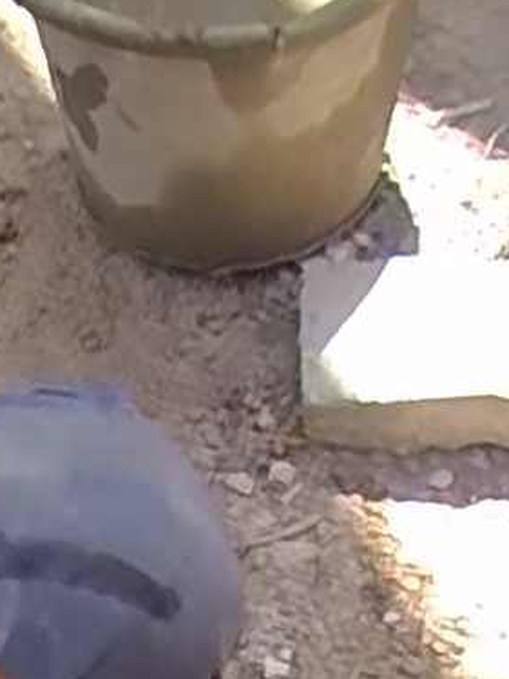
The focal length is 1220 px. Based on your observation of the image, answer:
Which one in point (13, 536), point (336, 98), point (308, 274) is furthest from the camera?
point (308, 274)

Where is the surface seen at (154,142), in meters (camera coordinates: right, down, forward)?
(-0.057, -0.112, 0.703)

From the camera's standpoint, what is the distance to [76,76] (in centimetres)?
70.8

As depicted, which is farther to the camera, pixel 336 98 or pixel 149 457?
pixel 336 98

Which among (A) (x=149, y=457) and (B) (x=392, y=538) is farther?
(B) (x=392, y=538)

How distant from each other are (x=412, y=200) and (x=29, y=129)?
29.3cm

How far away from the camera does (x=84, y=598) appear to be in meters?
0.360

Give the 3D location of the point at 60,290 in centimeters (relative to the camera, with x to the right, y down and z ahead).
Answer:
(-12.9, -3.3, 80.9)

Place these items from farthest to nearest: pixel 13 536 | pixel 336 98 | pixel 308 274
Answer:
1. pixel 308 274
2. pixel 336 98
3. pixel 13 536

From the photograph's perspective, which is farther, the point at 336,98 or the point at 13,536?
the point at 336,98

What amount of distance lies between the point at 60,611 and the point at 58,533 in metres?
0.024

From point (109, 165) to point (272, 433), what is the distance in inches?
7.60

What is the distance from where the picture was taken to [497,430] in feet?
2.379

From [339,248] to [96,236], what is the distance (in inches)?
6.42

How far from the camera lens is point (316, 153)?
29.50 inches

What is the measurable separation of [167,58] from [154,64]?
0.013 meters

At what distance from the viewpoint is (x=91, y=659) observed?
0.360 metres

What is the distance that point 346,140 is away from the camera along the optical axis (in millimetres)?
782

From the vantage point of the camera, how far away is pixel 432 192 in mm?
877

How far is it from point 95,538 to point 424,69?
0.692m

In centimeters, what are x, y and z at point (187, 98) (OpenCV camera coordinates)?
(-3.6, -12.7, 65.9)

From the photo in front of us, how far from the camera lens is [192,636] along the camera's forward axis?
0.373m

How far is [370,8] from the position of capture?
629mm
